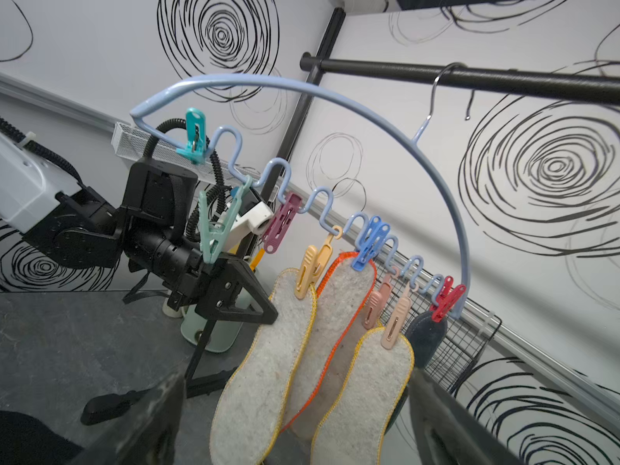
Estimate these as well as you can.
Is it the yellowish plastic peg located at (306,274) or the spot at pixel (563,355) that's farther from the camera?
the spot at pixel (563,355)
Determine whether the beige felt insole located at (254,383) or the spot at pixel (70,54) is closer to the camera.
the beige felt insole located at (254,383)
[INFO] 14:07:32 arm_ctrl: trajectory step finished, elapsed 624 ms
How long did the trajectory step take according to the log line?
The trajectory step took 624 ms.
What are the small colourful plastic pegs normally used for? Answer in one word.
Clipping
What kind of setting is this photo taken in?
It is an indoor space with white walls decorated with black scribbled circles.
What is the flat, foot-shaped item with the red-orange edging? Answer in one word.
Insole
